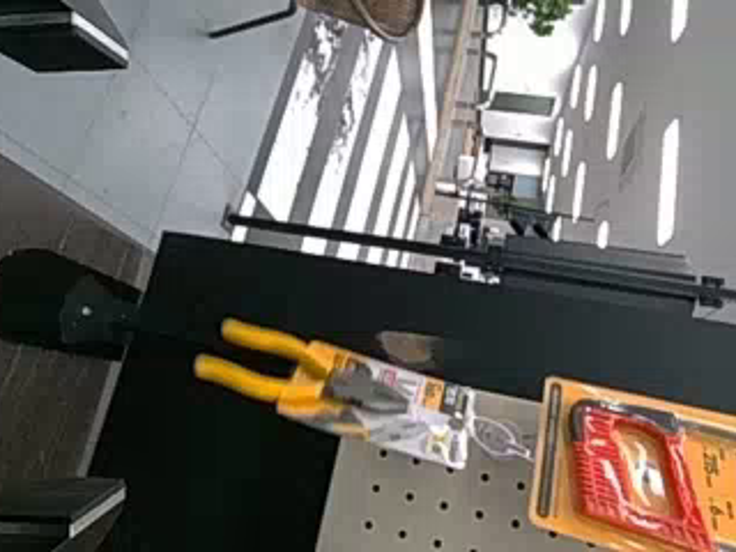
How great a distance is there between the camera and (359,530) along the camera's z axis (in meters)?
0.413

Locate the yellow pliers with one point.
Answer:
(323,387)

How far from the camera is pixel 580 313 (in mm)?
455

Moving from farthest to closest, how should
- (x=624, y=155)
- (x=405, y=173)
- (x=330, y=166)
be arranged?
(x=405, y=173) → (x=624, y=155) → (x=330, y=166)

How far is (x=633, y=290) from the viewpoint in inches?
67.27

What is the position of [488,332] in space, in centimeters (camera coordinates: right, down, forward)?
(11.4, 5.3, 46.6)

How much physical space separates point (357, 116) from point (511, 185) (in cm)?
408.9

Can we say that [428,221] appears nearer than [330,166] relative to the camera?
No

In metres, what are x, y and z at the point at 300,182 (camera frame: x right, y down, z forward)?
(-0.363, -0.503, 2.690)

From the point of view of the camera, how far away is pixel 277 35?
2.201m

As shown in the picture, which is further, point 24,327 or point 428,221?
point 428,221

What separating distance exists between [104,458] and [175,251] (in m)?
0.222

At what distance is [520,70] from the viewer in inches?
235.87

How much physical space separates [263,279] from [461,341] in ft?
0.698

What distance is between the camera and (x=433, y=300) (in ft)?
1.592

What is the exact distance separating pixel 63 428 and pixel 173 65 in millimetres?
1452

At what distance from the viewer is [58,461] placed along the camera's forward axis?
0.474 m

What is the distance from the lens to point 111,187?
1461 millimetres
